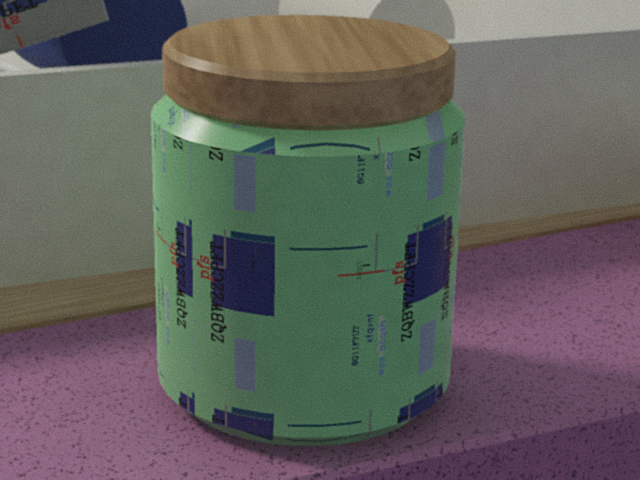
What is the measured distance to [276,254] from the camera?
0.338m

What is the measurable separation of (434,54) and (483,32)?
1.703 ft

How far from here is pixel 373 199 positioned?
0.335m

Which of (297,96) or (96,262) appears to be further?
(96,262)

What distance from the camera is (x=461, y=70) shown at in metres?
0.505

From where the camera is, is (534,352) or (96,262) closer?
(534,352)

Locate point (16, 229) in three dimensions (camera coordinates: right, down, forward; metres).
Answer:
(-0.105, -0.004, 0.455)

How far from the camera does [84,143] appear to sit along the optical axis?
455mm

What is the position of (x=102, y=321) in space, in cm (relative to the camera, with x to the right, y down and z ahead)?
(-7.3, 2.7, 43.9)

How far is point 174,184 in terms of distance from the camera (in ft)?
1.144

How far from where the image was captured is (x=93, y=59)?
25.04 inches

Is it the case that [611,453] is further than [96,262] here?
No

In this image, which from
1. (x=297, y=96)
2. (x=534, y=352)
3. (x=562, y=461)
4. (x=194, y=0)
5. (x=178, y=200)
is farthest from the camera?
(x=194, y=0)

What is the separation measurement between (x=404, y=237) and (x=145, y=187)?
0.152 metres

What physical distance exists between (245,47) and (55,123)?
0.394ft

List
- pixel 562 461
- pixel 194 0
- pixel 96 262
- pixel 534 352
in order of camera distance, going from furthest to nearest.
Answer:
pixel 194 0, pixel 96 262, pixel 534 352, pixel 562 461

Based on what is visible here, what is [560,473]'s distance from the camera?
385 mm

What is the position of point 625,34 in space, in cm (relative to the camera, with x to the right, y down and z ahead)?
(12.3, -8.3, 52.9)

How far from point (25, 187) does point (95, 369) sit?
0.265ft

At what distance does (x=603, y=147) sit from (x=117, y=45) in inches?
9.52

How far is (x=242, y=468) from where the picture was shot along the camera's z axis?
1.152 ft

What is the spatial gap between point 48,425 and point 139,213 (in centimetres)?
11.8

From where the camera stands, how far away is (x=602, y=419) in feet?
1.263
